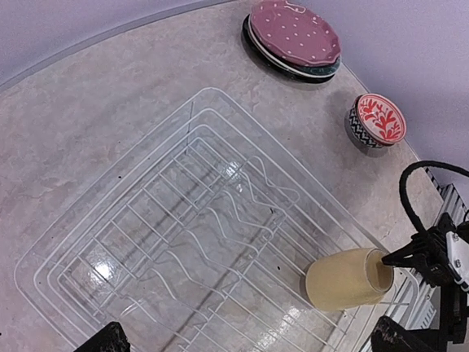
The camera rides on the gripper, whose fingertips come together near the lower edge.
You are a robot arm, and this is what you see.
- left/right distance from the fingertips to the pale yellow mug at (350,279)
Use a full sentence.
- Measured sideways from the fingers, the position of the pale yellow mug at (350,279) is 12.3 cm right.
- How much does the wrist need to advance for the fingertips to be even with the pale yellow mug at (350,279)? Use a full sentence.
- The along-axis distance from the fingertips to the pale yellow mug at (350,279) works out to 17.5 cm.
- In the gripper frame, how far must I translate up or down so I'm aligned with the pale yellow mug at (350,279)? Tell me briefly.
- The gripper should go 13.7 cm down.
